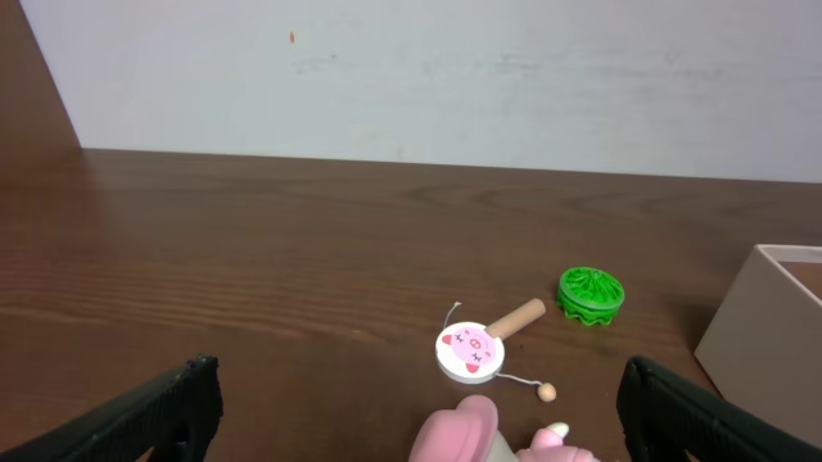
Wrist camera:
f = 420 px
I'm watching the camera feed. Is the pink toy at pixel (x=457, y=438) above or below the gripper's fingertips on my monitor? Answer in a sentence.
The pink toy at pixel (x=457, y=438) appears below the gripper's fingertips in the image.
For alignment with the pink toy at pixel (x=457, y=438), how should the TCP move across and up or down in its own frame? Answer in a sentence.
The sideways and vertical offset from the gripper's axis to the pink toy at pixel (x=457, y=438) is 21 millimeters to the right and 106 millimeters down.
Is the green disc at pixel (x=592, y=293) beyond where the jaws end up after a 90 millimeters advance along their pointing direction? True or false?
true
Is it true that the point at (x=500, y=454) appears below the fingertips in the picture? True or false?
True.
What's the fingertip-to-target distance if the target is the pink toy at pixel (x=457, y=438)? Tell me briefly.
Close to 126 millimeters.
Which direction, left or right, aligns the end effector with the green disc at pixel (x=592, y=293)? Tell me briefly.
right
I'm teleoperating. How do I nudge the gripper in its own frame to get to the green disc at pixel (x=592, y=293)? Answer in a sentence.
The gripper should go 145 millimeters to the right, 122 millimeters down and 213 millimeters forward.
